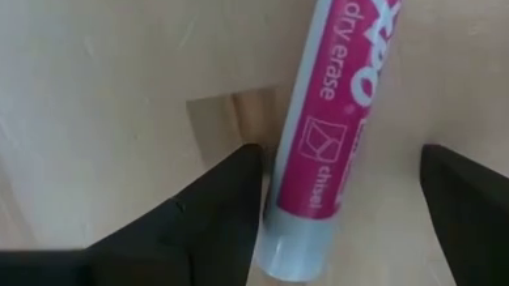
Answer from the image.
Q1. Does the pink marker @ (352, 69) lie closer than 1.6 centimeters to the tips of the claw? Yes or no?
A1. No

